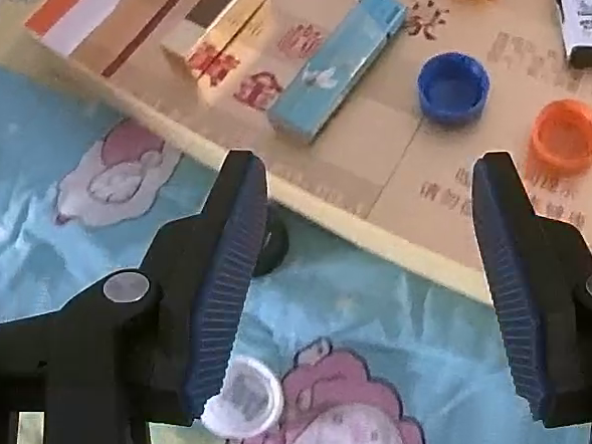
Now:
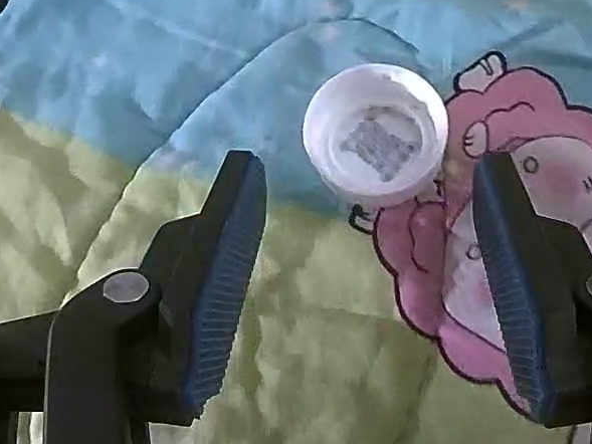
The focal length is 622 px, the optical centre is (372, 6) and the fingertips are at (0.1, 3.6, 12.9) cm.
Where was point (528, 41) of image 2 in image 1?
[346, 334]
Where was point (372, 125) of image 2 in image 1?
[241, 384]
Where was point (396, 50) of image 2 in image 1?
[259, 332]
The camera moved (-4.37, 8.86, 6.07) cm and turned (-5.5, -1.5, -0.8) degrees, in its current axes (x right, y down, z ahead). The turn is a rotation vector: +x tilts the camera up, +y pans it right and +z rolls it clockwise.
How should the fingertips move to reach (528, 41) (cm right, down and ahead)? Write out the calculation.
Same point in image 1: (346, 334)
Lens distortion: too large to triangulate
Depth by eye ≈ 15.1 cm
Right of the camera = (x - centre x) * depth / focal length = (528 - 372) * 15.1 / 622 = 3.8 cm
Down from the camera = (y - centre y) * depth / focal length = (41 - 6) * 15.1 / 622 = 0.8 cm
From the fingertips = (right, down, depth) - fingertips = (3.8, 0.8, 15.1) - (0.1, 3.6, 12.9) = (3.7, -2.8, 2.2) cm
Is that point where the fingertips would close? no
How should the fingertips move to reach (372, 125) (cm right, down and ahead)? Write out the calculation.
Same point in image 1: (241, 384)
Lens distortion: too large to triangulate
Depth by eye ≈ 13.8 cm
Right of the camera = (x - centre x) * depth / focal length = (372 - 372) * 13.8 / 622 = 0.0 cm
Down from the camera = (y - centre y) * depth / focal length = (125 - 6) * 13.8 / 622 = 2.6 cm
From the fingertips = (right, down, depth) - fingertips = (0.0, 2.6, 13.8) - (0.1, 3.6, 12.9) = (-0.1, -1.0, 0.9) cm
Is that point where the fingertips would close? maybe
